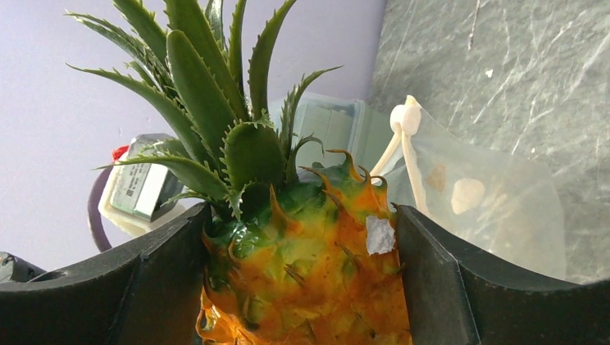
depth reading for the point at (339, 265): 11.9 cm.
the point at (511, 77) z distance from camera: 42.9 cm.
the point at (495, 130)-the point at (299, 338) closer to camera: The point at (299, 338).
the point at (231, 328) camera distance: 12.9 cm.
the point at (215, 335) depth value: 13.1 cm.
the point at (339, 265) to the point at (495, 130) dist: 40.0 cm.
camera range to the point at (484, 329): 6.6 cm.
